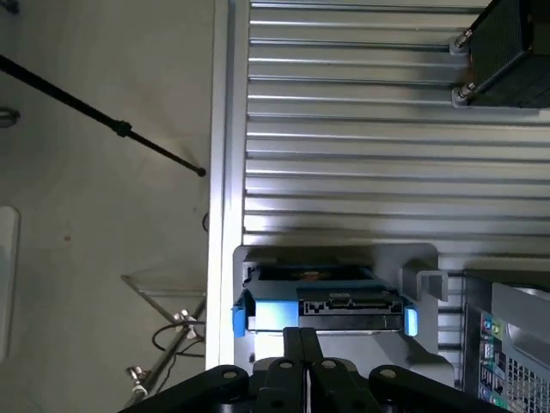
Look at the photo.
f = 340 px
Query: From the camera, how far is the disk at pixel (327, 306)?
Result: 207 mm
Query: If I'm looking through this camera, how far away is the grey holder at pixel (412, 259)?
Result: 355 mm
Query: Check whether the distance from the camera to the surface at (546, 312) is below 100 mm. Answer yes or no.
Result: no
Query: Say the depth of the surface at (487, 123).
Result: 356 mm
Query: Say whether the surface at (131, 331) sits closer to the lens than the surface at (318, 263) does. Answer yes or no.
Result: no
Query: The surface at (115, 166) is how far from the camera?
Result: 1216 mm
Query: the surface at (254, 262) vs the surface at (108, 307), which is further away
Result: the surface at (108, 307)
